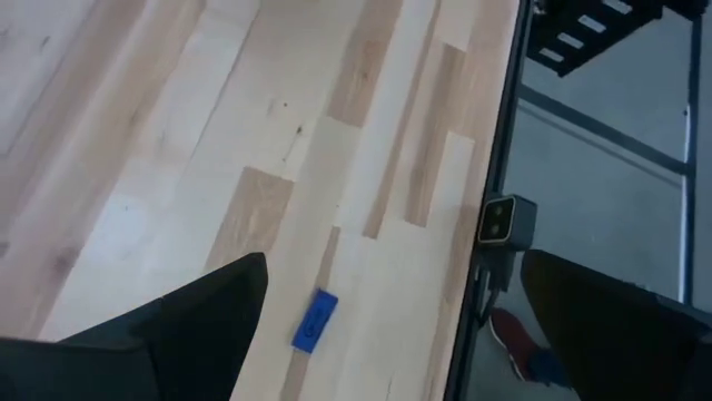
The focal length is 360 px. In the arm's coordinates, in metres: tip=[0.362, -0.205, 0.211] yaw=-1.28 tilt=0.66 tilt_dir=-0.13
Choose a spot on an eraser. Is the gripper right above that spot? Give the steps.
Eraser: at (315, 319)
Spot straight below the gripper: (296, 284)
Offset right in the picture ≈ 0.015 m
Offset up in the picture ≈ -0.029 m
Picture right, in the arm's axes = (cos(yaw), sin(yaw)) = (cos(-1.28), sin(-1.28)) = (0.287, -0.958)
Picture up, in the arm's axes = (-sin(yaw), cos(yaw)) = (0.958, 0.287)
Move = offset right × picture right + offset up × picture up = 0.015 × (0.287, -0.958) + (-0.029) × (0.958, 0.287) = (-0.023, -0.023) m
New position = tip + move = (0.362, -0.205) + (-0.023, -0.023) = (0.339, -0.228) m
Distance to move = √((-0.023)² + (-0.023)²) = 0.033 m
Lined up (within 0.02 m)? 0.033 ≥ 0.02, so no
